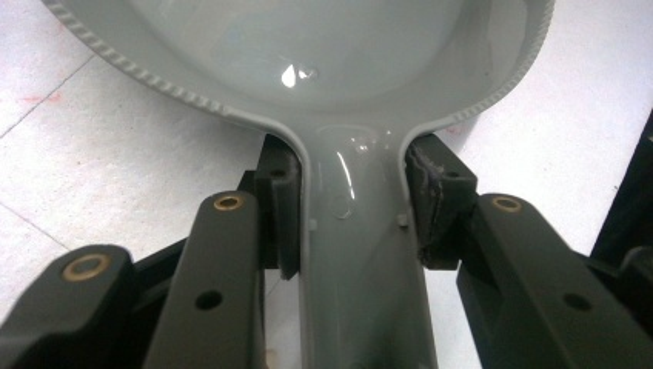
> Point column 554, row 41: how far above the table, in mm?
0 millimetres
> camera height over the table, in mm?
115 millimetres
